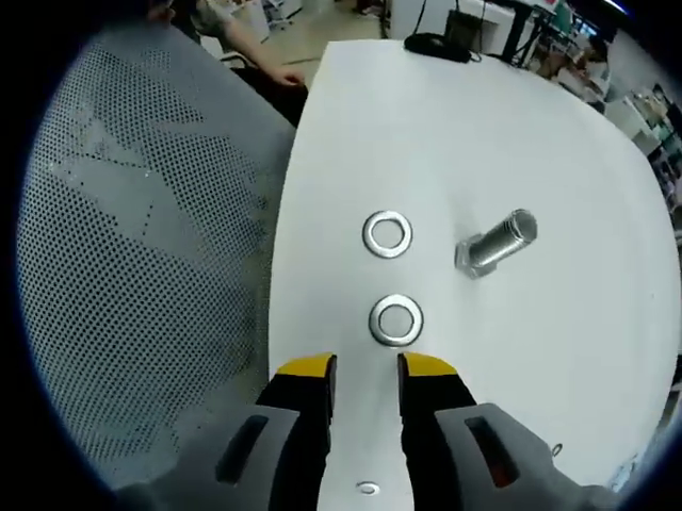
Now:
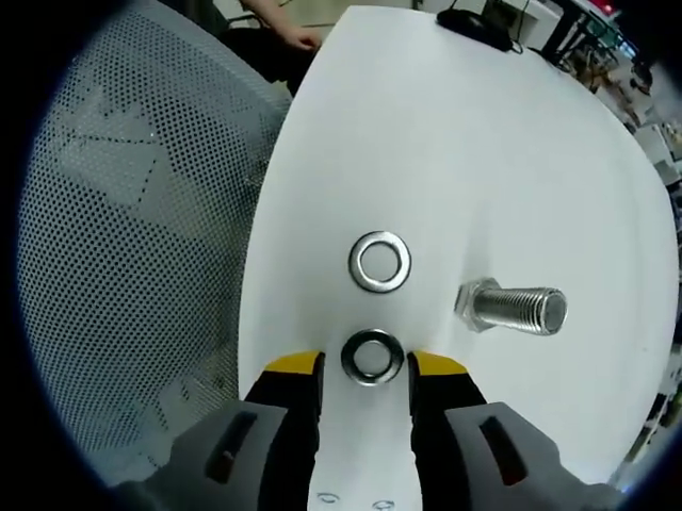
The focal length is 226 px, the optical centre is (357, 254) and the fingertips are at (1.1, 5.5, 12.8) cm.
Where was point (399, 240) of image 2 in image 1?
[400, 215]
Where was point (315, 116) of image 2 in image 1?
[319, 133]
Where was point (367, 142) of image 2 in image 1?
[363, 146]
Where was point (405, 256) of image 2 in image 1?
[407, 226]
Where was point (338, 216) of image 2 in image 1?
[348, 203]
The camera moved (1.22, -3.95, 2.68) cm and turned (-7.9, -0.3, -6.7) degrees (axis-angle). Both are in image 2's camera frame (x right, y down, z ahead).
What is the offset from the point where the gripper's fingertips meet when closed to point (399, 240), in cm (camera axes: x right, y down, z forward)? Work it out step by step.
Match in image 1: (400, 215)
Lens distortion: small
With the camera's turn undone = (400, 215) rotated by (7.9, 0.3, 6.7) degrees = (409, 188)
Shift in y = 188 - 240 = -52 px
Pixels from centre = 188 - 254 = -66 px
Depth = (focal length * move down - pixels from centre * move ahead) / shift = (226 * (-3.95) - (-66) * 2.68) / (-52) = (-892.7 - (-176.88)) / (-52) = -715.82 / (-52) = 13.8 cm
Right of the camera = (x - centre x) * depth / focal length = (399 - 357) * 13.8 / 226 = 2.6 cm
Down from the camera = (y - centre y) * depth / focal length = (240 - 254) * 13.8 / 226 = -0.9 cm
Offset = (right, down, depth) - fingertips = (2.6, -0.9, 13.8) - (1.1, 5.5, 12.8) = (1.5, -6.4, 1.0) cm
Between the fingers? no
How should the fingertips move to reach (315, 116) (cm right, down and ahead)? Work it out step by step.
Match in image 1: (319, 133)
Lens distortion: noticeable, but triangulation still works here
With the camera's turn undone = (319, 133) rotated by (7.9, 0.3, 6.7) degrees = (334, 86)
Shift in y = 86 - 116 = -30 px
Pixels from centre = 86 - 254 = -168 px
Depth = (focal length * move down - pixels from centre * move ahead) / shift = (226 * (-3.95) - (-168) * 2.68) / (-30) = (-892.7 - (-450.24)) / (-30) = -442.46 / (-30) = 14.7 cm
Right of the camera ≈ -3.2 cm
Down from the camera ≈ -10.6 cm
Offset = (right, down, depth) - fingertips = (-3.2, -10.6, 14.7) - (1.1, 5.5, 12.8) = (-4.3, -16.1, 1.9) cm
Between the fingers? no
